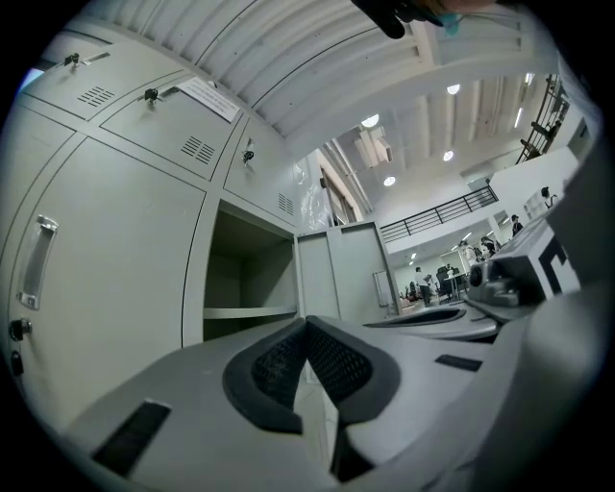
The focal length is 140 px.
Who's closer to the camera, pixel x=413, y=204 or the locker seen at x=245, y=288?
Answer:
locker seen at x=245, y=288
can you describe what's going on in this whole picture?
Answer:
it's a fisheye view from a gripper with two dark-padded fingers, next to a bank of pale grey metal lockers with one compartment open. behind that is a big bright indoor space with a white ribbed ceiling, round lights and an upper level with a black railing. a few people and some equipment are visible in the distance on the right.
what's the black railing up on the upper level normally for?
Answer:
it's there to keep people from falling off the edge.
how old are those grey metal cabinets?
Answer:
i can't tell their age just from the photo.
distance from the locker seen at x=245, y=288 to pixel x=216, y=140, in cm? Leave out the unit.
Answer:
56.9
